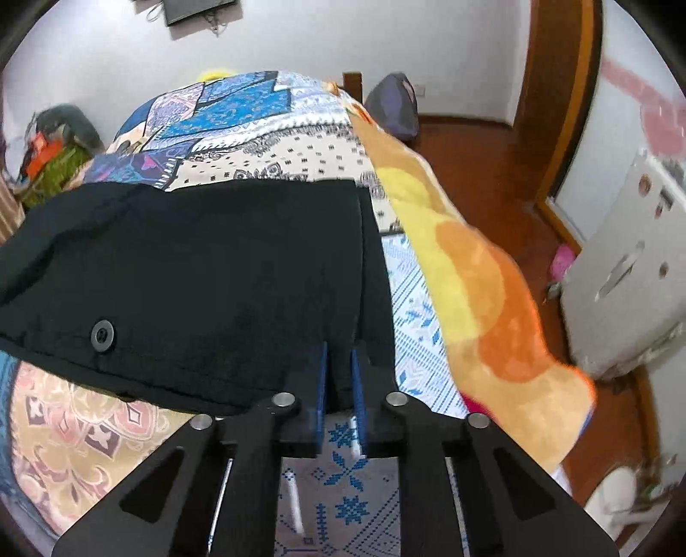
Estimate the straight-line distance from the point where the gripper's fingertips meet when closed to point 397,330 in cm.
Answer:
3.9

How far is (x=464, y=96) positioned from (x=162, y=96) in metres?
1.873

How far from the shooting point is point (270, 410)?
0.070 meters

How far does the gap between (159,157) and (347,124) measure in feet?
0.907

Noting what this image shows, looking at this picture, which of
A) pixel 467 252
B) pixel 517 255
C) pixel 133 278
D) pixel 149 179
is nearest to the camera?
pixel 133 278

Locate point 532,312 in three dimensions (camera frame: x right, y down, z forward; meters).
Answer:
(0.156, 0.022, 0.168)

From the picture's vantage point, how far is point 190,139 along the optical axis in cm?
33.9

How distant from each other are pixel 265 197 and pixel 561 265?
113.0cm

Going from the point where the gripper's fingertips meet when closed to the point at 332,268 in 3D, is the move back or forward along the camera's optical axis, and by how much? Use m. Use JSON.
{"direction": "forward", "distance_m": 0.024}

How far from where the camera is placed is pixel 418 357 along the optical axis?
0.444 ft

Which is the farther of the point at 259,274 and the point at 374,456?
the point at 259,274

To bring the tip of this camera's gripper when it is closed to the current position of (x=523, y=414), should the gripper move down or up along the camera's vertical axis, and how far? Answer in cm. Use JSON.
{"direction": "down", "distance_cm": 3.6}

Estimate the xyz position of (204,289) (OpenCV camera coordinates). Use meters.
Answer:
(-0.077, 0.003, 0.141)

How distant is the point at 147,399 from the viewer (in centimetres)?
10.6

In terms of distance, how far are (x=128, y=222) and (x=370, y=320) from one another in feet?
0.696

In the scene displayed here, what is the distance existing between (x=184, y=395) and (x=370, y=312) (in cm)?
10.7

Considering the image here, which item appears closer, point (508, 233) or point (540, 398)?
point (540, 398)

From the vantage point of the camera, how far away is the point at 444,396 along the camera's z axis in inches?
4.70

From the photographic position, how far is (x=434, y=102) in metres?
1.436

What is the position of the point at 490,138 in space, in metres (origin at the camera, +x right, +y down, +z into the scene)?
(1.120, -1.059, 1.466)

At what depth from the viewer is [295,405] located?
7.2 cm

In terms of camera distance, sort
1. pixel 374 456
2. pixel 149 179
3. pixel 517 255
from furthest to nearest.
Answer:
pixel 517 255
pixel 149 179
pixel 374 456

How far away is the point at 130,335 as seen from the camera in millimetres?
122

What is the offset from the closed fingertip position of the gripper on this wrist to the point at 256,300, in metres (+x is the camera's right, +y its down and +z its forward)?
(-0.044, -0.028, 0.010)

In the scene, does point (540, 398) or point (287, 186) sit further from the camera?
point (287, 186)

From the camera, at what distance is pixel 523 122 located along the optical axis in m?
1.377

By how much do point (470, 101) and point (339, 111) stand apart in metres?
1.839
